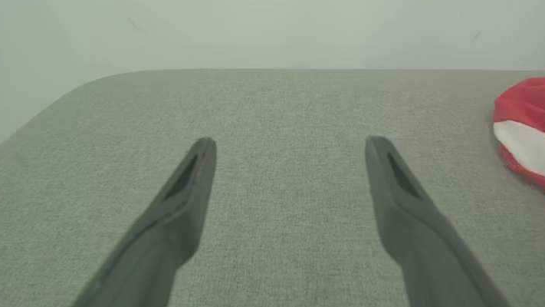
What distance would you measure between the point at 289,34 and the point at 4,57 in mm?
537

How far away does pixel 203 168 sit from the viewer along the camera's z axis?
98mm

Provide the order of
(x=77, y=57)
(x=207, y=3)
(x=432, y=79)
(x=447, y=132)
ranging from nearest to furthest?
(x=447, y=132), (x=432, y=79), (x=207, y=3), (x=77, y=57)

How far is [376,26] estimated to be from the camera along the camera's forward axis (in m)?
0.61

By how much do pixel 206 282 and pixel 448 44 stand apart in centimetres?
57.6

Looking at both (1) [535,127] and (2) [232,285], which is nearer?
(2) [232,285]

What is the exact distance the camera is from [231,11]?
61.2cm

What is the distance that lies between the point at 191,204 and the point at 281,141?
0.24 meters

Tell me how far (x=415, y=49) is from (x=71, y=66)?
622mm

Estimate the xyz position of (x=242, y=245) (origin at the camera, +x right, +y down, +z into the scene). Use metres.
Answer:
(-0.019, 0.059, 0.242)

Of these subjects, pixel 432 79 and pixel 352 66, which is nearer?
pixel 432 79

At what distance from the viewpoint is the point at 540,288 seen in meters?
0.21

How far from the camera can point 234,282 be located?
223 millimetres

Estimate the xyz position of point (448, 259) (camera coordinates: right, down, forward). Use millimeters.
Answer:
(35, 21, 73)

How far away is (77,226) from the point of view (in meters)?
0.27

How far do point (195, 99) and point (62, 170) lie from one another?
149 mm

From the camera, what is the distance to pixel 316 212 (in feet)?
0.85

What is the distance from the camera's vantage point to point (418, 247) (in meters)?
0.08

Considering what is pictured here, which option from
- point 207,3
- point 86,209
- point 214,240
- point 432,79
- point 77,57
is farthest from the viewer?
point 77,57

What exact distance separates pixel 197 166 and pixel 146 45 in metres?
0.63

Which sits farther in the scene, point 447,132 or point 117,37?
point 117,37

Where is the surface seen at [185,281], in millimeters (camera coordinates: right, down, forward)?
(-52, 76, 226)

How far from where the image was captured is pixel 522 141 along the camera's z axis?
0.907 ft
